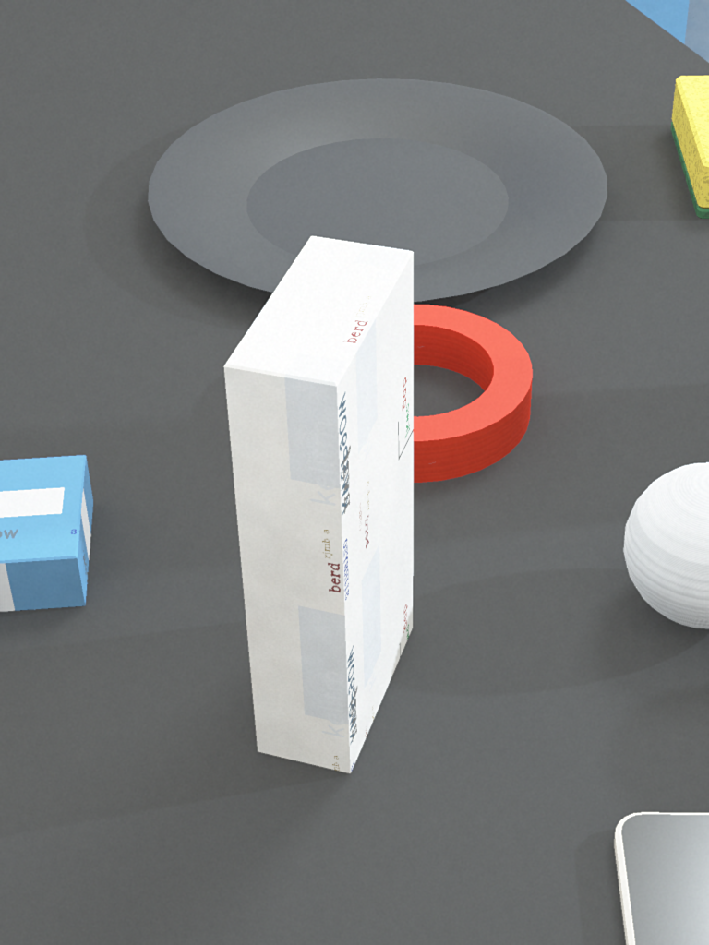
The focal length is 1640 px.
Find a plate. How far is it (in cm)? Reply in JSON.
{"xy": [380, 183], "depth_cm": 96.0}
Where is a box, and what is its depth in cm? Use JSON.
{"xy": [326, 496], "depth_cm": 53.1}
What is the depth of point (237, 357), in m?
0.51
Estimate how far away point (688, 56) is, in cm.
109.4
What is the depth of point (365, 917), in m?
0.56
